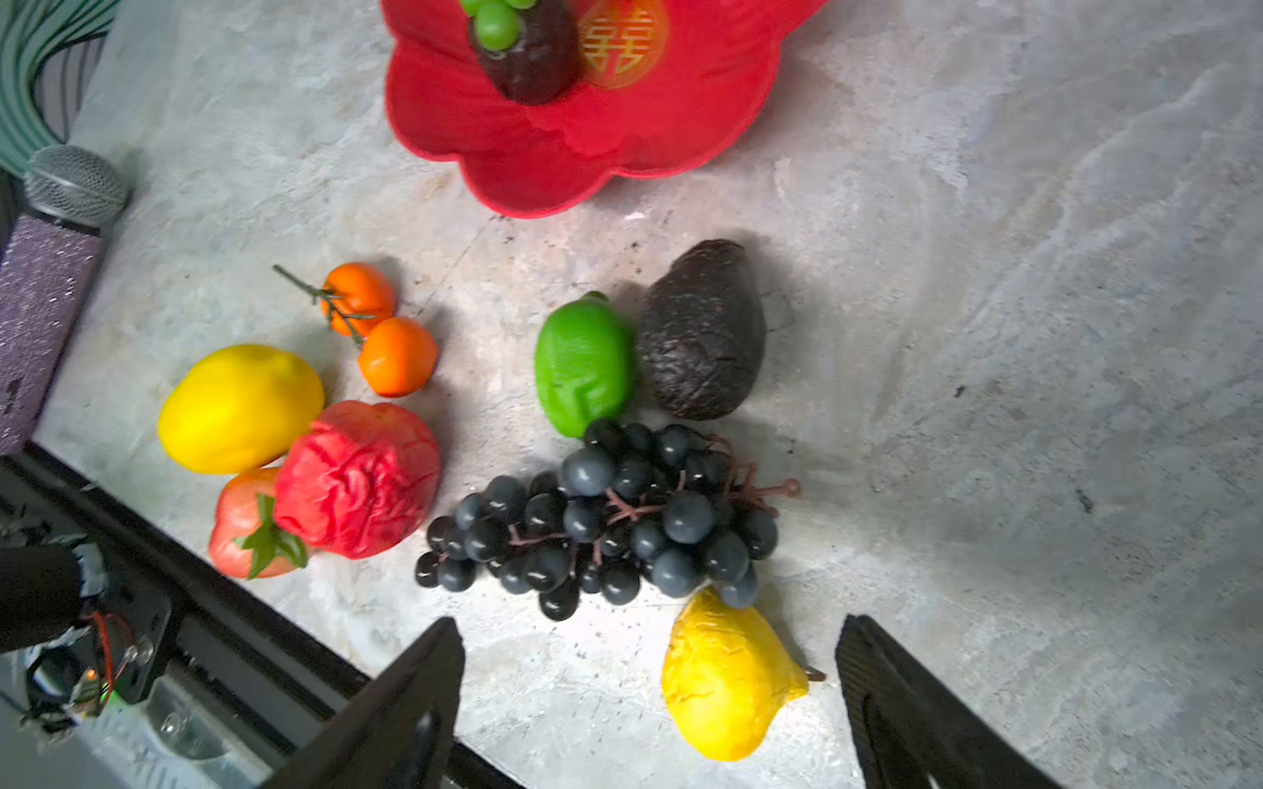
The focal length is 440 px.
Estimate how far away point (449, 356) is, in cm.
27.1
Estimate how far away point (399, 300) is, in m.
0.29
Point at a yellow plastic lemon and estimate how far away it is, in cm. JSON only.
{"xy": [247, 401], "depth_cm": 24.2}
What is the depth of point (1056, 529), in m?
0.18
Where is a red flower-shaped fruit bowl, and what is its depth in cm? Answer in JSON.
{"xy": [668, 94], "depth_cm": 25.1}
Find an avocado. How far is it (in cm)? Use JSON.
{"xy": [704, 330], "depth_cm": 17.4}
